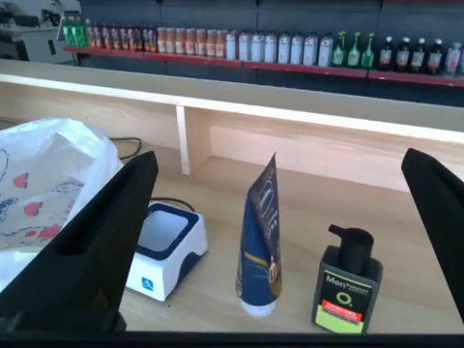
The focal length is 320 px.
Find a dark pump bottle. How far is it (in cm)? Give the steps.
Position in the image: (349, 271)
Endpoints: (318, 275), (378, 286)
Span in pixels = √((378 − 318)² + (286 − 275)²) = 61 px
Physical span ≈ 6.3 cm
Depth = focal length × physical span ÷ span in pixels = 320 × 6.3 ÷ 61 = 33.0 cm
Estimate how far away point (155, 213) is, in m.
0.476
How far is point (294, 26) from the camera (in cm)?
220.6
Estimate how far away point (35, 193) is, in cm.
54.3
